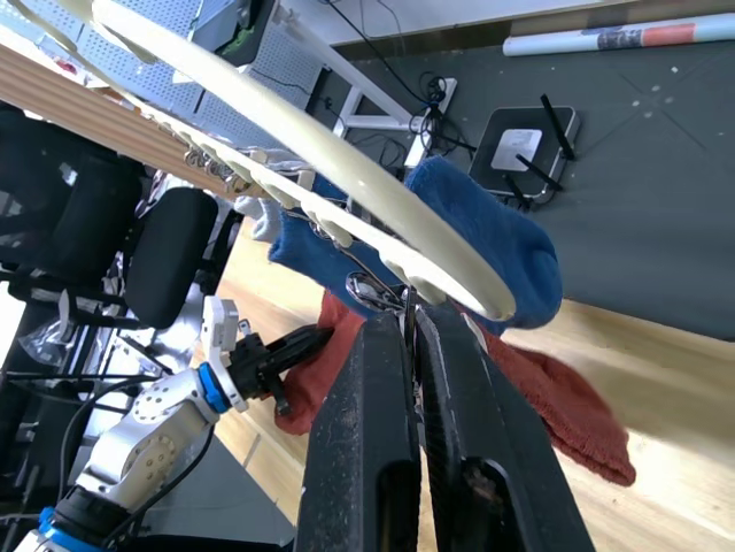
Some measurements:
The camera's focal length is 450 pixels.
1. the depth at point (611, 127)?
Seen from the camera, point (611, 127) lies at a depth of 101.2cm.
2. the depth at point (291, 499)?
Seen from the camera, point (291, 499) lies at a depth of 45.6cm.
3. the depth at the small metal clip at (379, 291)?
Seen from the camera, the small metal clip at (379, 291) lies at a depth of 13.8cm.
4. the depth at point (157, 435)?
Seen from the camera, point (157, 435) lies at a depth of 39.1cm.
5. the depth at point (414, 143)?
Seen from the camera, point (414, 143) lies at a depth of 131.2cm.
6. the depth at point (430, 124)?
Seen from the camera, point (430, 124) lies at a depth of 126.7cm.
